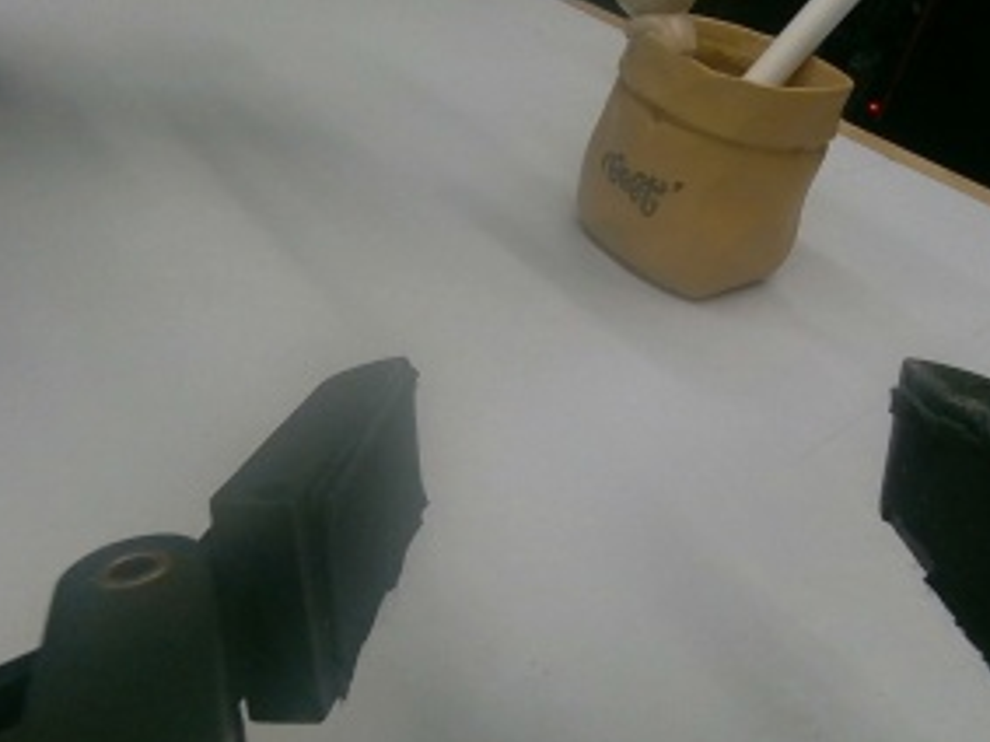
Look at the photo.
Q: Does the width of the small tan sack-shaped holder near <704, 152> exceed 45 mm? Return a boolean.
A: true
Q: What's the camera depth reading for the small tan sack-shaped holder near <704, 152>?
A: approximately 240 mm
